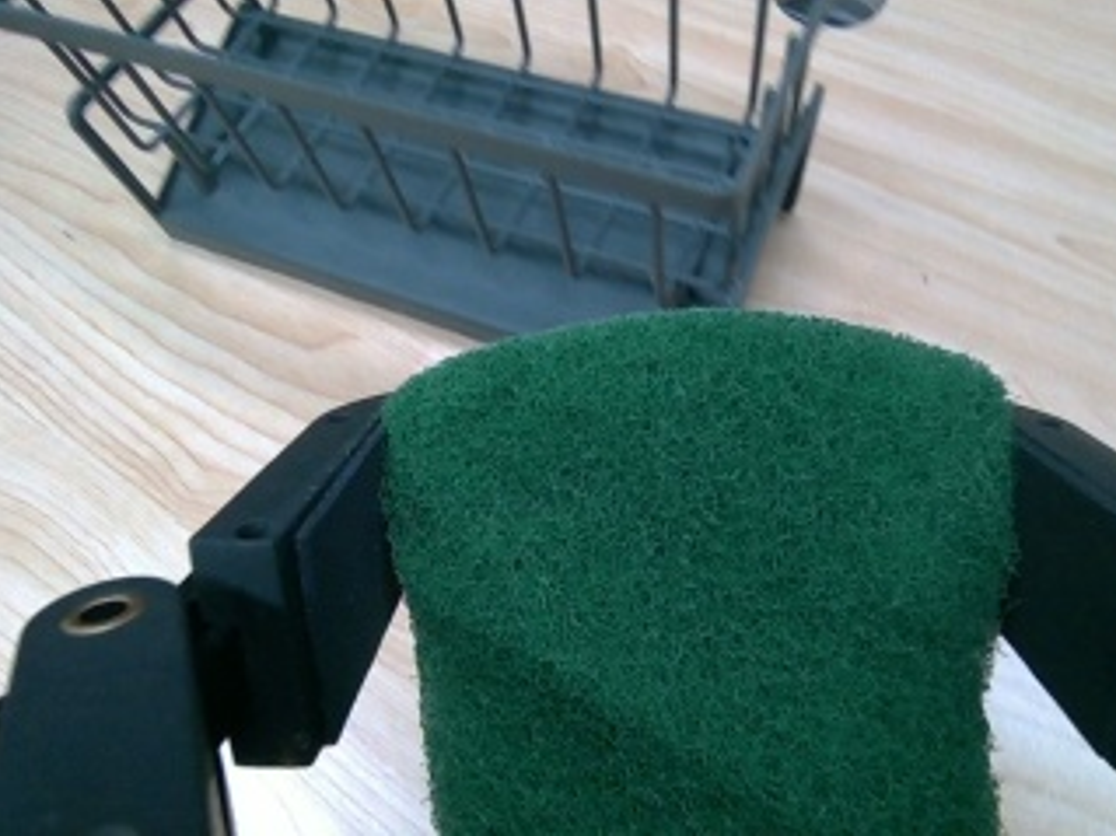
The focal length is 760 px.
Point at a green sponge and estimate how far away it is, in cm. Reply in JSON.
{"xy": [697, 487], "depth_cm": 7.9}
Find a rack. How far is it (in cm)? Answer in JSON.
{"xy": [341, 145], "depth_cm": 27.5}
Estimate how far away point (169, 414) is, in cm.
26.6
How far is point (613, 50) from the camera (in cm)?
33.1
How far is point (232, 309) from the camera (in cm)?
28.5
